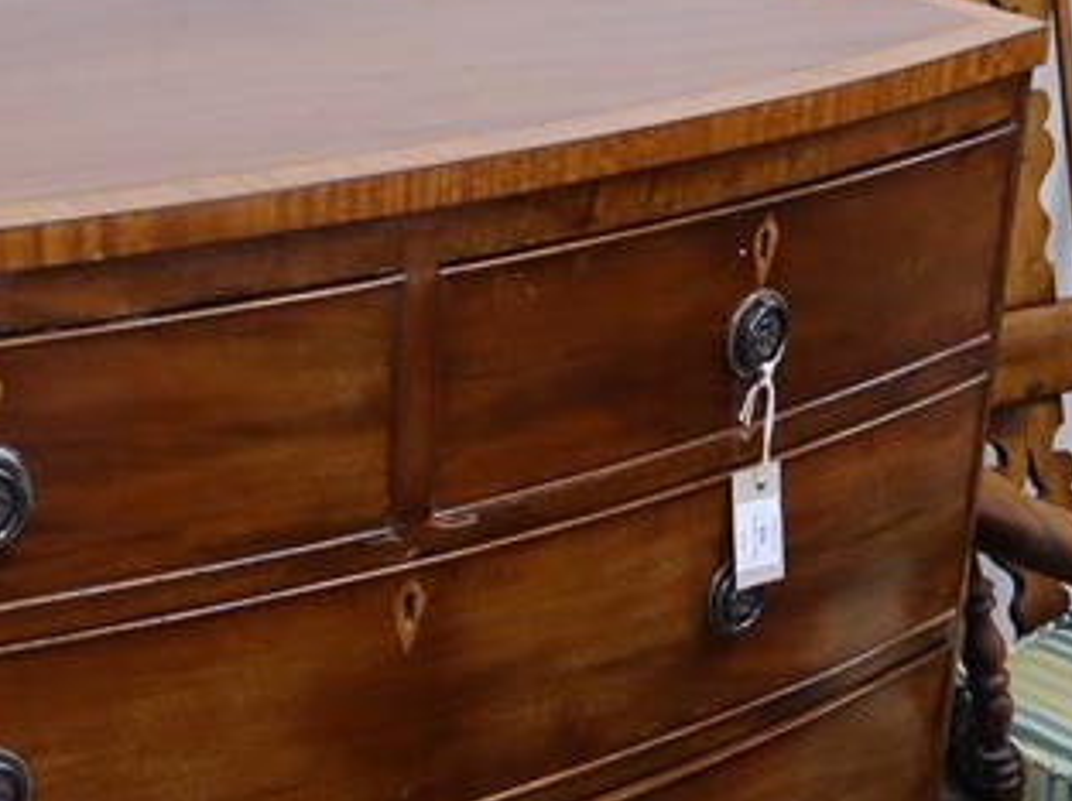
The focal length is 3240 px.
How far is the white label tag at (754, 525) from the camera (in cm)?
207.8
